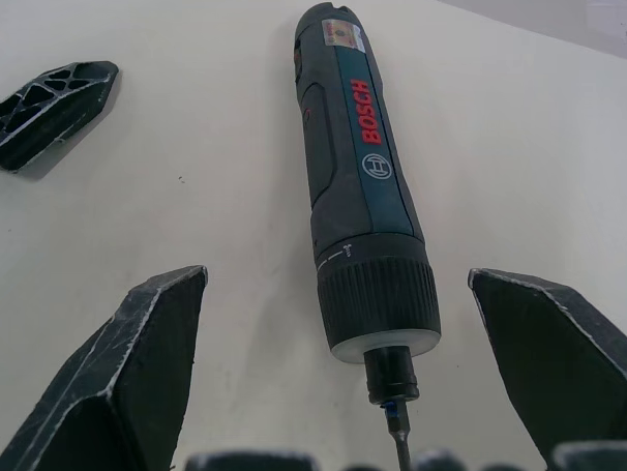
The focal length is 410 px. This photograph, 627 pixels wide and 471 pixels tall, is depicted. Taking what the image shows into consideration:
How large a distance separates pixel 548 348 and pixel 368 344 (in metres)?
0.051

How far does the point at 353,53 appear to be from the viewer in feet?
0.565

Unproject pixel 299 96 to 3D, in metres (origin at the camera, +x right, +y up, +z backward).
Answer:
(-0.006, 0.059, -0.174)

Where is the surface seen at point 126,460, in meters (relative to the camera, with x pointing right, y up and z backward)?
(-0.029, -0.034, -0.062)

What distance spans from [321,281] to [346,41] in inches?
4.36

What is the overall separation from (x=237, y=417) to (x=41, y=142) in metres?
0.136

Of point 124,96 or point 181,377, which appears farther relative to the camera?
point 124,96

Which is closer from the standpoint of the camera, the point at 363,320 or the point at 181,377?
the point at 181,377

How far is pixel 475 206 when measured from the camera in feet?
0.538

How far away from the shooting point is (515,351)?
3.27 inches

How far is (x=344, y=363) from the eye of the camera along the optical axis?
0.128 metres

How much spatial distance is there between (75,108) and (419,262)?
0.157 m

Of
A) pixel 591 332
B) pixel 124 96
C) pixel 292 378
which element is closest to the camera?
pixel 591 332

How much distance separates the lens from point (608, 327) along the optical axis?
6.5 centimetres

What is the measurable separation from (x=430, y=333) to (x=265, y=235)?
6.8 cm

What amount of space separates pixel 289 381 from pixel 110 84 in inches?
5.99

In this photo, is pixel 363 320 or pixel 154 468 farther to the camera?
pixel 363 320

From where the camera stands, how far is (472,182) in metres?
0.171

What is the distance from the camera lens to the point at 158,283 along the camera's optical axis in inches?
3.12

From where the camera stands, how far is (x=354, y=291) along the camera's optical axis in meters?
0.116

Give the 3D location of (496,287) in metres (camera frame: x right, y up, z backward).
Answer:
(0.041, -0.012, -0.090)

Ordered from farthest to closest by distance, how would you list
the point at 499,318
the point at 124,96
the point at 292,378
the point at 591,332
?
the point at 124,96 > the point at 292,378 > the point at 499,318 > the point at 591,332

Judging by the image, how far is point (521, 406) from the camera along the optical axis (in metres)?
0.082
